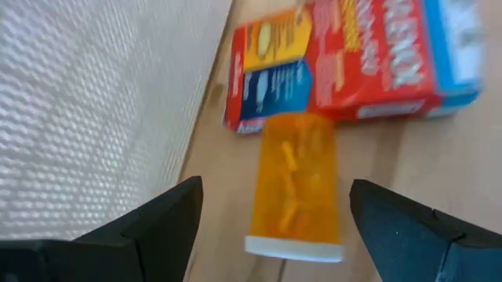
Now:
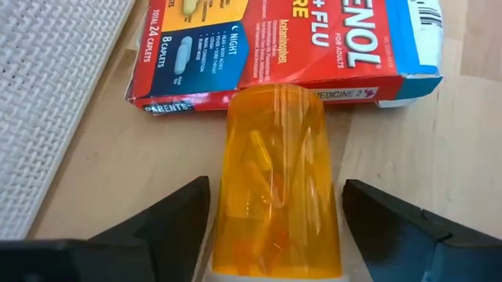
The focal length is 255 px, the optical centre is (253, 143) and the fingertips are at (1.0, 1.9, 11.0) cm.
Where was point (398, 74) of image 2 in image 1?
[436, 91]
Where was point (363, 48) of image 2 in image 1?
[406, 72]
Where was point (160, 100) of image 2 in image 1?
[247, 123]
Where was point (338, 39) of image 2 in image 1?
[384, 66]
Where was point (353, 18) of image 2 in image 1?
[396, 47]
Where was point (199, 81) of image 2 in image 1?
[275, 109]
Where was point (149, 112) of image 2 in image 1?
[240, 133]
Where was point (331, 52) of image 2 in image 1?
[379, 78]
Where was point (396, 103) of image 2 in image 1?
[441, 113]
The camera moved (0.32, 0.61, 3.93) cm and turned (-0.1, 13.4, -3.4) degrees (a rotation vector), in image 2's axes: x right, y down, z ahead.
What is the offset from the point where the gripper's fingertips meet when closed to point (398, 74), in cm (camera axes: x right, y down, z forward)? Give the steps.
Match in image 1: (436, 91)
Lens distortion: small
Corrected for the turn = (436, 91) rotated by (0.1, -13.4, 3.4) degrees = (360, 105)
Shift in x = 360 - 398 = -38 px
Pixels from centre = 360 - 253 = 107 px
Depth = (focal length * move right - pixels from centre * move ahead) / shift = (255 * 0.32 - 107 * 3.93) / (-38) = (81.6 - 420.51) / (-38) = -338.91 / (-38) = 8.9 cm
Right of the camera = (x - centre x) * depth / focal length = (398 - 253) * 8.9 / 255 = 5.1 cm
Down from the camera = (y - centre y) * depth / focal length = (74 - 143) * 8.9 / 255 = -2.4 cm
Offset = (right, down, depth) - fingertips = (5.1, -2.4, 8.9) - (1.0, 1.9, 11.0) = (4.1, -4.3, -2.1) cm
If I closed now, would that point be between the fingertips? no
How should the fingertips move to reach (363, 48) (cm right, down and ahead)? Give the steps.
Match in image 1: (406, 72)
Lens distortion: small
Corrected for the turn = (406, 72) rotated by (0.1, -13.4, 3.4) degrees = (337, 85)
Shift in y = 85 - 48 = 37 px
Pixels from centre = 85 - 143 = -58 px
Depth = (focal length * move down - pixels from centre * move ahead) / shift = (255 * 0.61 - (-58) * 3.93) / 37 = (155.55 - (-227.94)) / 37 = 383.49 / 37 = 10.4 cm
Right of the camera = (x - centre x) * depth / focal length = (363 - 253) * 10.4 / 255 = 4.5 cm
Down from the camera = (y - centre y) * depth / focal length = (48 - 143) * 10.4 / 255 = -3.9 cm
Offset = (right, down, depth) - fingertips = (4.5, -3.9, 10.4) - (1.0, 1.9, 11.0) = (3.5, -5.8, -0.6) cm
If I closed now, would that point be between the fingertips? no
